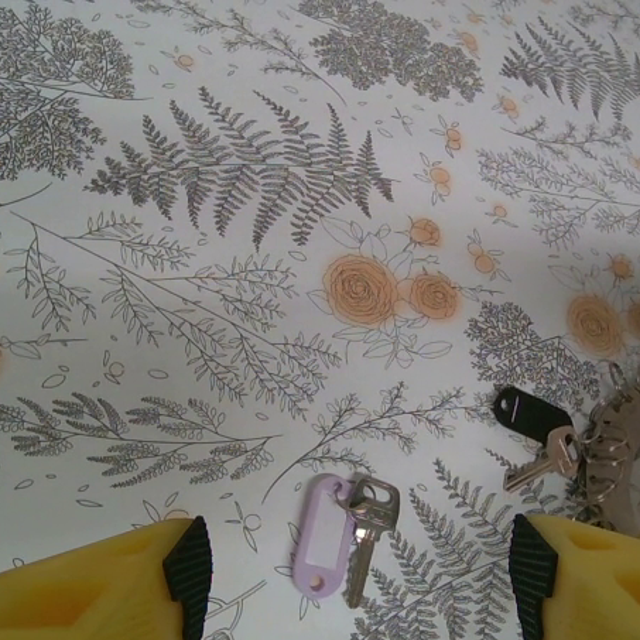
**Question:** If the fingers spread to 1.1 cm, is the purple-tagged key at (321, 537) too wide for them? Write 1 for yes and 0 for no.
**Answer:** 1

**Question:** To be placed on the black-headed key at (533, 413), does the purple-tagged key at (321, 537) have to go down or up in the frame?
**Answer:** up

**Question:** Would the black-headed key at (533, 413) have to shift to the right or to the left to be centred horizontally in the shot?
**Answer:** left

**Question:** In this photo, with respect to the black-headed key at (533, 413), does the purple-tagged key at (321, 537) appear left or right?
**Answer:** left

